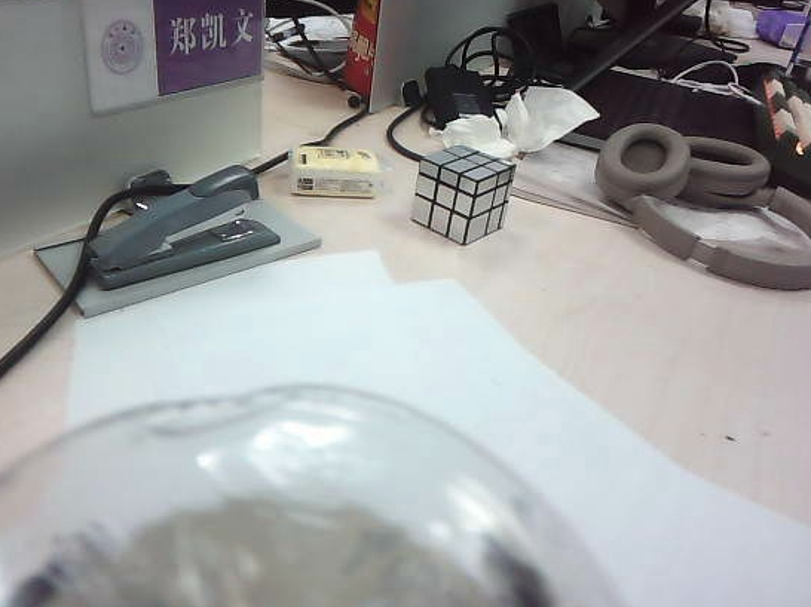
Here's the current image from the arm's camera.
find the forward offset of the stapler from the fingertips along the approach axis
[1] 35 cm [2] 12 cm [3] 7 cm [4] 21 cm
1

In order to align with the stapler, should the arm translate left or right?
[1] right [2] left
2

